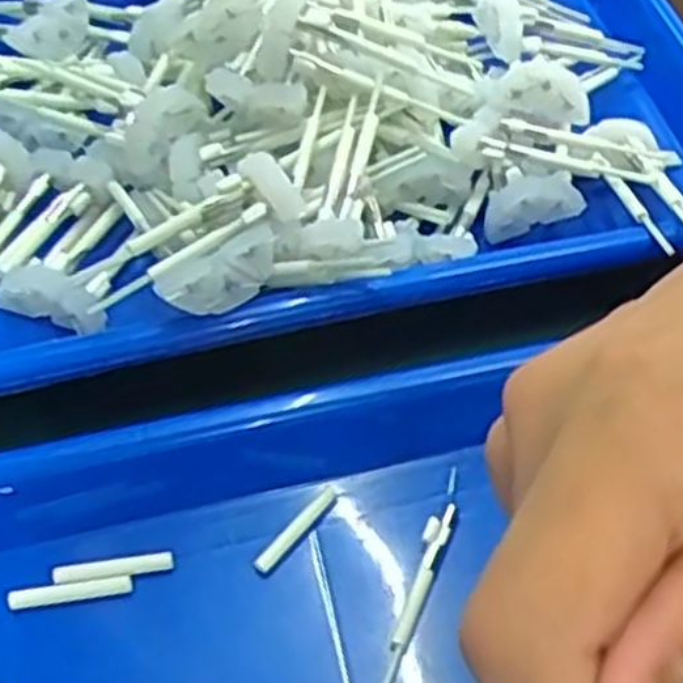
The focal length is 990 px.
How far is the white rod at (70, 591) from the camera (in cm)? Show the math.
Endpoints: (6, 602), (133, 583)
Actual size: about 3.8 cm
Apparent size = sqrt((133 - 6)^2 + (602 - 583)^2) = 128 px
Distance from the camera = focal length * actual size / apparent size = 990 * 3.8 / 128 = 29.4 cm
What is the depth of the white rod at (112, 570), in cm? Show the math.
Endpoints: (51, 576), (174, 560)
Actual size: about 3.7 cm
Apparent size = sqrt((174 - 51)^2 + (576 - 560)^2) = 124 px
Distance from the camera = focal length * actual size / apparent size = 990 * 3.7 / 124 = 29.5 cm
